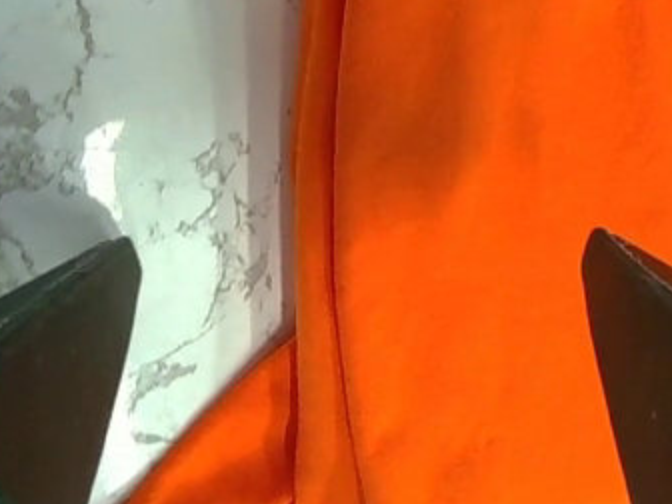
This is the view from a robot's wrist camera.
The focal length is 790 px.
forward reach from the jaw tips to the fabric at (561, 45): 4cm
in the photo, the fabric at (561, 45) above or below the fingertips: above
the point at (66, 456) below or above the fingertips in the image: below
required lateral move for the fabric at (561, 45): right
